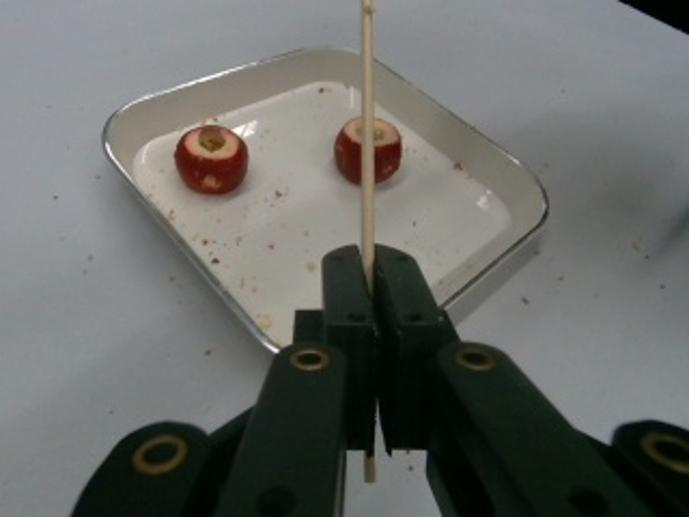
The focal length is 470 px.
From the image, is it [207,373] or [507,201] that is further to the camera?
[507,201]

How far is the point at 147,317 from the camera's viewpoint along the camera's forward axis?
0.510 feet

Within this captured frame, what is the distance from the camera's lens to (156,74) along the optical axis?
0.239 meters

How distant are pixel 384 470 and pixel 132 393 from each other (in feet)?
0.263

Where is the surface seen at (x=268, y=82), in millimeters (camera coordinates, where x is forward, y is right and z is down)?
(236, -39, -89)

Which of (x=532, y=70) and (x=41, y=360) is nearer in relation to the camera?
(x=41, y=360)

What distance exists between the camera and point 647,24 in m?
0.413

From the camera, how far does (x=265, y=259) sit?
17.7 cm

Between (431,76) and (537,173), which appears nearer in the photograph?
(537,173)

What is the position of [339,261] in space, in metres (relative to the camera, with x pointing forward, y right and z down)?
(0.095, -0.001, 0.001)

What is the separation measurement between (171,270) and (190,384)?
45 millimetres

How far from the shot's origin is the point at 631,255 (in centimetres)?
22.6

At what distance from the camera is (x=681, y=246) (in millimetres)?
236

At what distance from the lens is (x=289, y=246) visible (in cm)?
18.3

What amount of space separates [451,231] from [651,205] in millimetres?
124

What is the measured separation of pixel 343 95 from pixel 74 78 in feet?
0.451

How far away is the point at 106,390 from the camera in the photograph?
13.8cm
